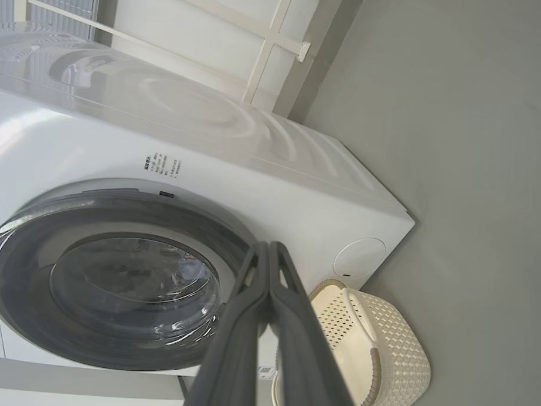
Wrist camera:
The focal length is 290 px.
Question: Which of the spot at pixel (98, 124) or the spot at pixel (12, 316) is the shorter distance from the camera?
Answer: the spot at pixel (98, 124)

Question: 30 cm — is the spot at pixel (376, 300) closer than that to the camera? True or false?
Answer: false

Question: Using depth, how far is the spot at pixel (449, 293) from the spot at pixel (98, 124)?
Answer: roughly 54.4 cm

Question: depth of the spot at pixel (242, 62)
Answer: roughly 103.5 cm

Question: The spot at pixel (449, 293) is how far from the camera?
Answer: roughly 44.4 cm

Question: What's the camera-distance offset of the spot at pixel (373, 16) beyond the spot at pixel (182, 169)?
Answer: roughly 45.9 cm

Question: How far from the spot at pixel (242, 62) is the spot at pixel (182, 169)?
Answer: roughly 80.6 cm

